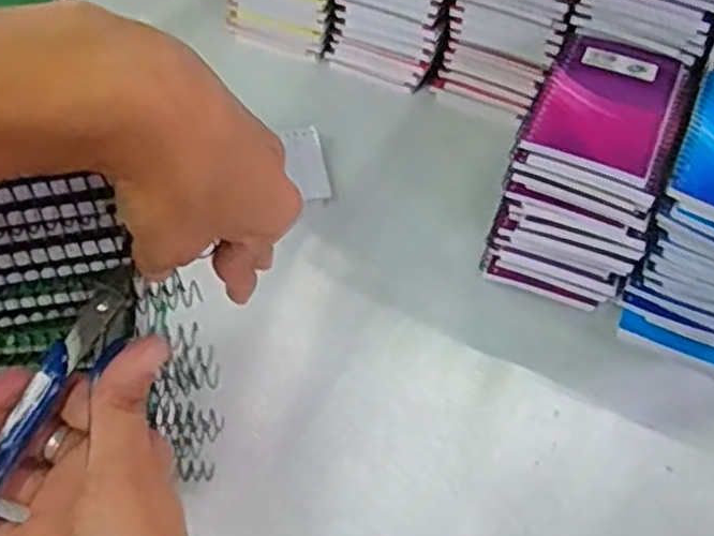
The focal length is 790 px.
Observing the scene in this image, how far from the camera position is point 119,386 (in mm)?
289

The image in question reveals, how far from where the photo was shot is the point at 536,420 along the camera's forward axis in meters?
0.490

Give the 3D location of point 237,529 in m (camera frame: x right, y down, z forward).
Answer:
(-0.066, 0.145, 0.442)

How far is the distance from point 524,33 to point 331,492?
37.6 cm

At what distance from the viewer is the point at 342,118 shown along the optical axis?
2.183ft

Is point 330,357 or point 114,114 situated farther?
point 330,357

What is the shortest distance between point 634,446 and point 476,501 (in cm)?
10.8

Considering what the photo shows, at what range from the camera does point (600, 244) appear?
1.668 ft

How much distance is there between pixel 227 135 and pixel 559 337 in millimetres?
344

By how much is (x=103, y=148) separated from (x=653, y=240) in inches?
15.02

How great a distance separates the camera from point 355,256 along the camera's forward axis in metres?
0.563

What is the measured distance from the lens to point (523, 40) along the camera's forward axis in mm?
613

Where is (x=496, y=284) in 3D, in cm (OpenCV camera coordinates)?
(9.8, 1.2, 55.1)

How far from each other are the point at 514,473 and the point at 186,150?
0.316m

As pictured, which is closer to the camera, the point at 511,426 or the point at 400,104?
the point at 511,426

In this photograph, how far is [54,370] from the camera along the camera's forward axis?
316 millimetres

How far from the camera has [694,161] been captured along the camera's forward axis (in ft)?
1.563

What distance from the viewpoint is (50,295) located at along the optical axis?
12.94 inches

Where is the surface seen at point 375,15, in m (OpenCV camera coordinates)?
(0.016, -0.213, 0.659)

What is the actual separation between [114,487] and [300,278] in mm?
280

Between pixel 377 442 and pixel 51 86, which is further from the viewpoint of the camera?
pixel 377 442

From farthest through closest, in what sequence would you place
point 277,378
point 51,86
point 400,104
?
point 400,104
point 277,378
point 51,86

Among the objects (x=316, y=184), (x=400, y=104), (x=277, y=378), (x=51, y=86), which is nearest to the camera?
(x=51, y=86)
